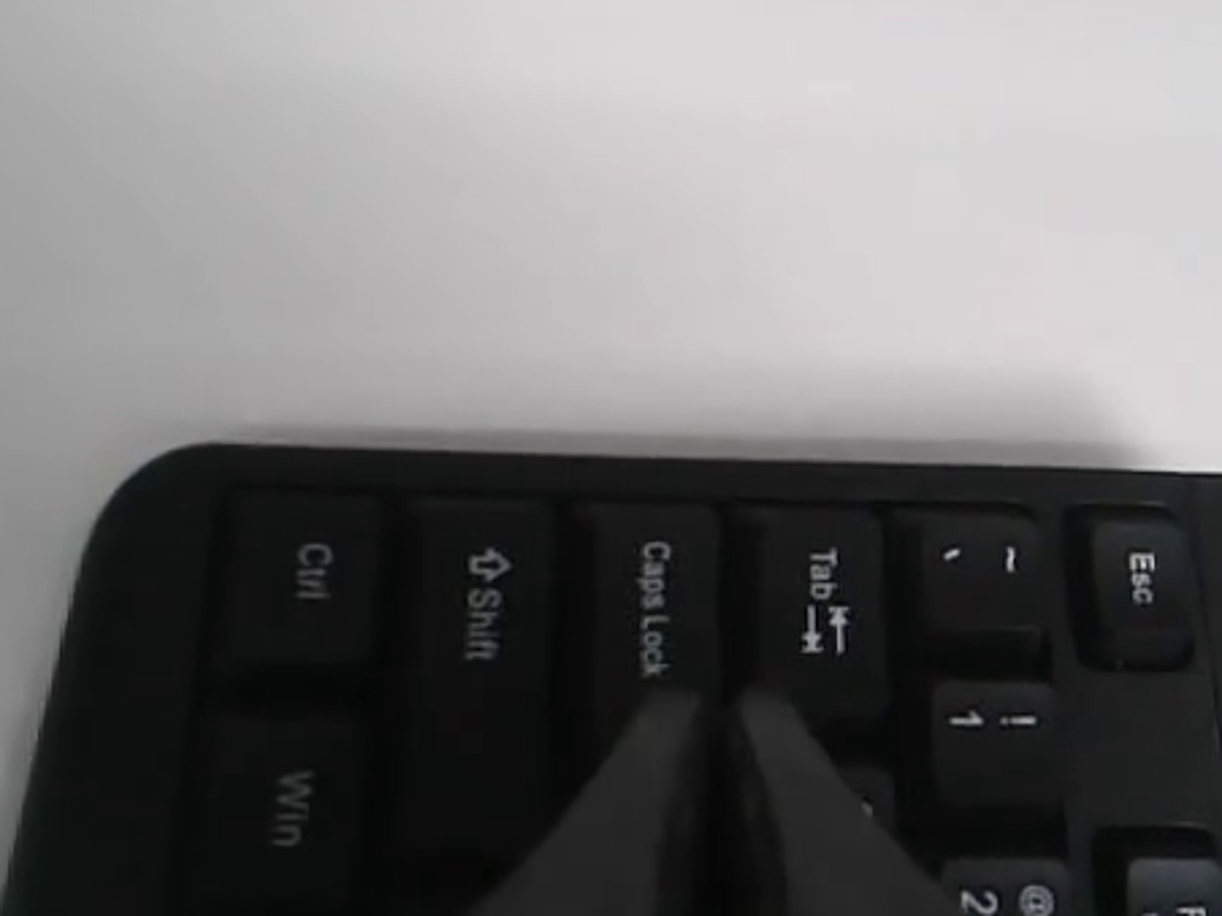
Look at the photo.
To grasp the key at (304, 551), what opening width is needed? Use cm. 1.6
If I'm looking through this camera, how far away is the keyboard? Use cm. 14.4
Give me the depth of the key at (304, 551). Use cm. 14.8
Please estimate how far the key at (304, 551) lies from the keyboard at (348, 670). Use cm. 1.4
